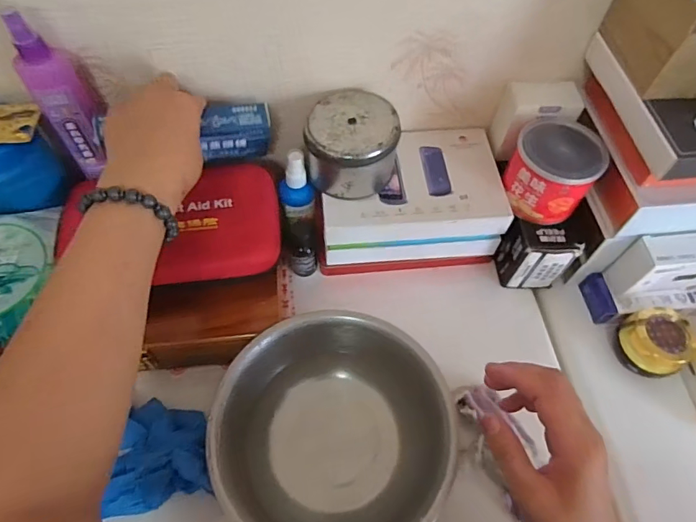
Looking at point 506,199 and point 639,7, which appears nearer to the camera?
point 639,7

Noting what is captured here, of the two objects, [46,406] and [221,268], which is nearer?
[46,406]

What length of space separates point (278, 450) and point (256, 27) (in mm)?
389

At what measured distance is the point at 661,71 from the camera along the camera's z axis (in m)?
0.38

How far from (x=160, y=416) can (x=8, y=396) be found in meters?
0.20

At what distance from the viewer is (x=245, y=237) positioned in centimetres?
45.0

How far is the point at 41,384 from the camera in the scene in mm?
263

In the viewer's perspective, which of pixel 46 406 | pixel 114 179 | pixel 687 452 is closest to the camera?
pixel 46 406

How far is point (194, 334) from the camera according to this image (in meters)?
0.48

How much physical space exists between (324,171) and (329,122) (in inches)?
1.92

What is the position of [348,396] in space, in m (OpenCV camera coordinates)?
(0.000, 0.138, 0.472)

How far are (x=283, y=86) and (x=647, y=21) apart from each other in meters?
0.32

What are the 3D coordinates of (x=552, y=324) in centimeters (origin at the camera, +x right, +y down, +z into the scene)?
(23.4, 7.2, 53.3)

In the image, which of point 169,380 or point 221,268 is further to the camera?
point 169,380

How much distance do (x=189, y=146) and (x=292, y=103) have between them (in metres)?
0.16

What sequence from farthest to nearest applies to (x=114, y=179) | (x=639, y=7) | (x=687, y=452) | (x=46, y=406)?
1. (x=687, y=452)
2. (x=639, y=7)
3. (x=114, y=179)
4. (x=46, y=406)

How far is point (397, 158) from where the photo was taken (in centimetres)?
50.6

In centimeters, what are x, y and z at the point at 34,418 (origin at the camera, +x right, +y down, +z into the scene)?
(-17.2, 8.6, 25.5)

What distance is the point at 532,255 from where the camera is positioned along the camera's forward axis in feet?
1.59

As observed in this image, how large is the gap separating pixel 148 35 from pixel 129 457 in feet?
1.24

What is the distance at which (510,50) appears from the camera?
1.510ft

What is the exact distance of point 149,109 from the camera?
0.35m

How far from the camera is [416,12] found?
41.8cm
